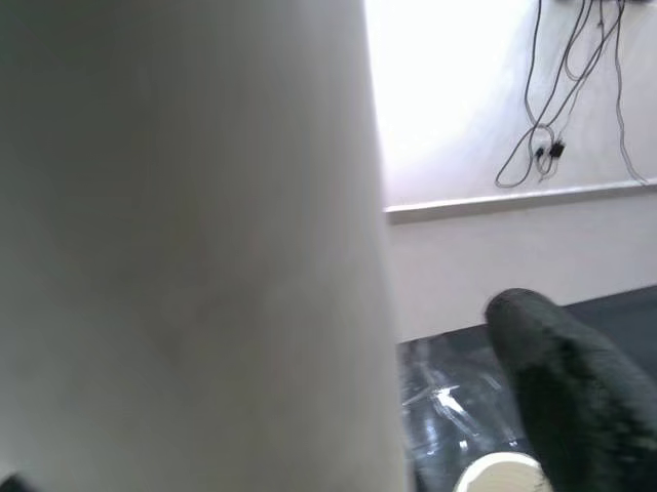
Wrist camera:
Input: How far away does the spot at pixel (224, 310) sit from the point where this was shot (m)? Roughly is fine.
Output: 0.08
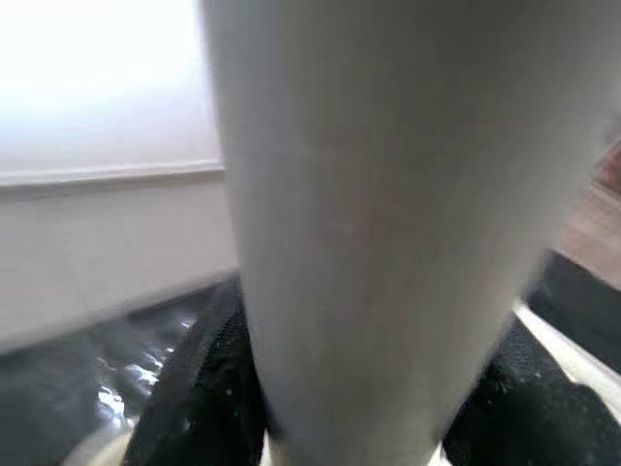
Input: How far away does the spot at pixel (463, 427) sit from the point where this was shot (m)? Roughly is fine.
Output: 0.07
